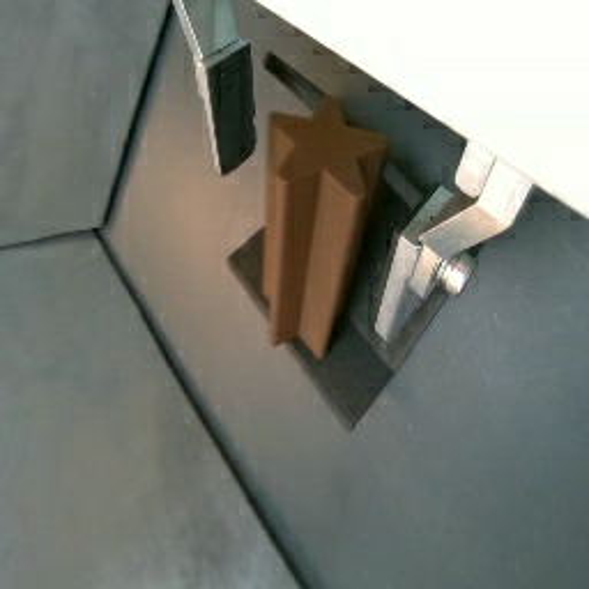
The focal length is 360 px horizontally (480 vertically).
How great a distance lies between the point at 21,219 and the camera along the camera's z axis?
37.4 cm

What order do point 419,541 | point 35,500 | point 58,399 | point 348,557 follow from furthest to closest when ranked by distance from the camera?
point 58,399, point 35,500, point 348,557, point 419,541

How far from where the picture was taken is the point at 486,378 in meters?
0.204

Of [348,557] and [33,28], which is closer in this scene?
[348,557]

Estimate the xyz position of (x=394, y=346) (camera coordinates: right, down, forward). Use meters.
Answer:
(0.067, 0.024, 0.224)

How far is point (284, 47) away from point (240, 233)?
0.355ft

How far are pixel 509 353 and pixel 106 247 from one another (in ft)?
1.243

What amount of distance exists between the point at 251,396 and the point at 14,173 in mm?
292

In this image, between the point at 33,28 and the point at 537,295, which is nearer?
the point at 537,295

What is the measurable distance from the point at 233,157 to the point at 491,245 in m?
0.145

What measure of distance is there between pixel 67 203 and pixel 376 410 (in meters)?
0.341

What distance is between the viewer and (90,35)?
0.308 m

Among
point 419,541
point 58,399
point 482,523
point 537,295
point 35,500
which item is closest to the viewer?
point 537,295

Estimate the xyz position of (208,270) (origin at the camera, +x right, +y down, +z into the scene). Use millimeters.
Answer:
(-69, -16, 312)

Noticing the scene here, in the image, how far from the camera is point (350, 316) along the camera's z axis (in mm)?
238

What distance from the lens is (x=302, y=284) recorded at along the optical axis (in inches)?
7.60

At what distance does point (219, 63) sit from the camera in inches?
5.29

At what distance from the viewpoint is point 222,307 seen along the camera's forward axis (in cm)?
30.7

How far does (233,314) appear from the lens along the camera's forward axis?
0.987 ft

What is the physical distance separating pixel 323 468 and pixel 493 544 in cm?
11.1

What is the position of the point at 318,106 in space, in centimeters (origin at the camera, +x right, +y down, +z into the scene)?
(1.6, -7.1, 18.2)

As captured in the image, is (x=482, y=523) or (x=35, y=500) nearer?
(x=482, y=523)

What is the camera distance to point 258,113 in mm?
272
